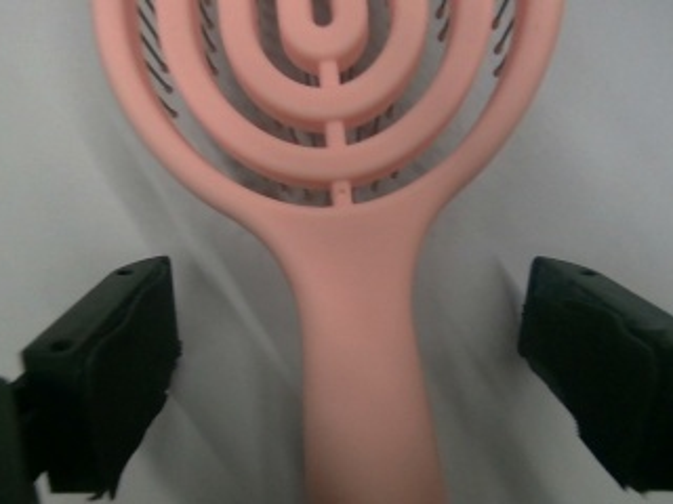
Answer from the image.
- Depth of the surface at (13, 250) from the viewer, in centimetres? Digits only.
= 9.7
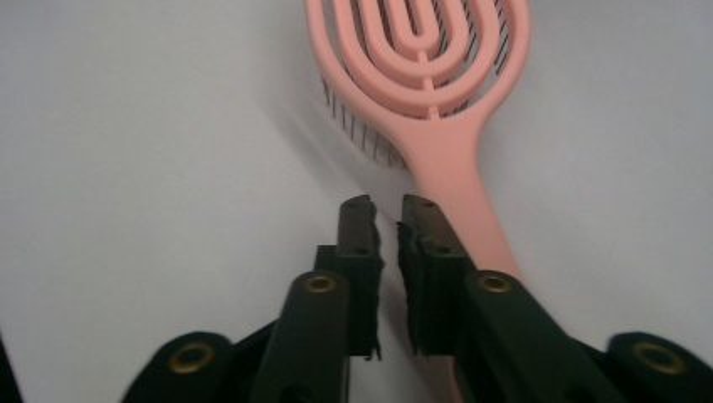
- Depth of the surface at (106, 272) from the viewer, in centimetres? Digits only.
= 12.3
